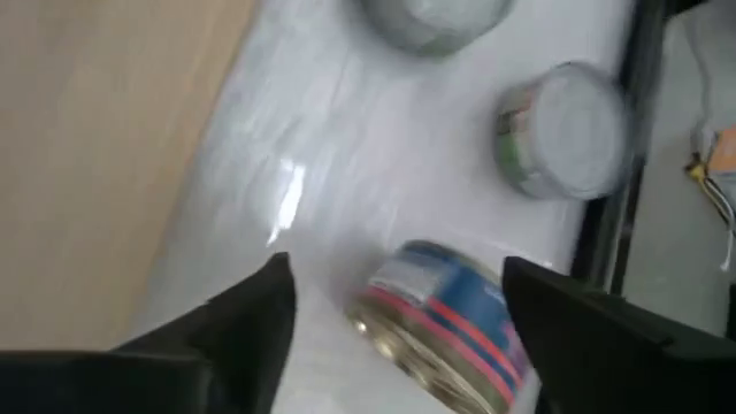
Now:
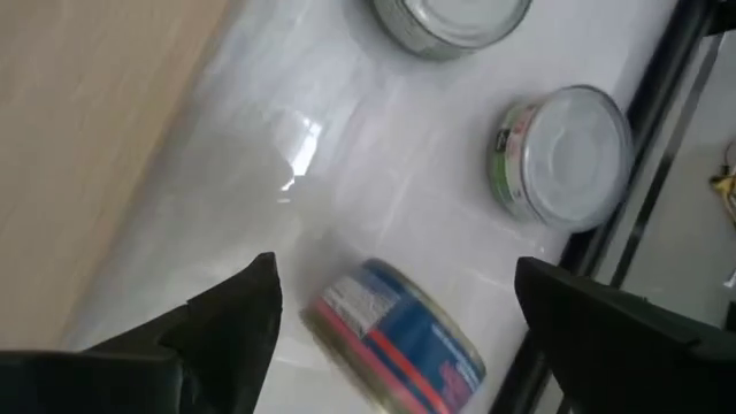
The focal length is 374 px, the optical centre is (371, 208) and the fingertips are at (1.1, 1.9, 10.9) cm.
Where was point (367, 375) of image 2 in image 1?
[428, 339]
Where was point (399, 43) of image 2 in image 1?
[398, 41]
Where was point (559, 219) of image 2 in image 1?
[574, 189]
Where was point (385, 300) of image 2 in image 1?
[435, 272]
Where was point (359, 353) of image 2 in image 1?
[418, 322]
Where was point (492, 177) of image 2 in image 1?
[501, 160]
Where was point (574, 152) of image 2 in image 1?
[577, 125]
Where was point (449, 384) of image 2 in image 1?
[508, 338]
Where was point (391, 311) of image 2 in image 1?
[442, 279]
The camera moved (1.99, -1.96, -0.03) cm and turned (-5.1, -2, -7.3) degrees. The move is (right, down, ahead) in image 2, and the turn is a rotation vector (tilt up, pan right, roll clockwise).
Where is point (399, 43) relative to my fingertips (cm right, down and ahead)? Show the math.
In image 1: (398, 41)
Lens distortion: small
With the camera's turn undone = (398, 41) rotated by (5.1, 2, 7.3) degrees = (437, 5)
Parallax in x = 437 - 399 = 38 px
Pixels from centre = 437 - 371 = 66 px
Depth = (focal length × move right - pixels from centre × move ahead) / parallax = (374 × 1.99 - 66 × (-0.03)) / 38 = (744.26 - (-1.98)) / 38 = 746.24 / 38 = 19.6 cm
Right of the camera = (x - centre x) × depth / focal length = (399 - 371) × 19.6 / 374 = 1.5 cm
Down from the camera = (y - centre y) × depth / focal length = (43 - 208) × 19.6 / 374 = -8.6 cm
Offset = (right, down, depth) - fingertips = (1.5, -8.6, 19.6) - (1.1, 1.9, 10.9) = (0.4, -10.5, 8.7) cm
Is that point where the fingertips would close? no
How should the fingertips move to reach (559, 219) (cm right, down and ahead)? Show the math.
In image 1: (574, 189)
Lens distortion: small
With the camera's turn undone = (574, 189) rotated by (5.1, 2, 7.3) degrees = (595, 182)
Parallax in y = 182 - 219 = -37 px
Pixels from centre = 182 - 208 = -26 px
Depth = (focal length × move down - pixels from centre × move ahead) / parallax = (374 × (-1.96) - (-26) × (-0.03)) / (-37) = (-733.04 - 0.78) / (-37) = -733.82 / (-37) = 19.8 cm
Right of the camera = (x - centre x) × depth / focal length = (559 - 371) × 19.8 / 374 = 10.0 cm
Down from the camera = (y - centre y) × depth / focal length = (219 - 208) × 19.8 / 374 = 0.6 cm
Offset = (right, down, depth) - fingertips = (10.0, 0.6, 19.8) - (1.1, 1.9, 10.9) = (8.9, -1.3, 8.9) cm
Is that point where the fingertips would close? no
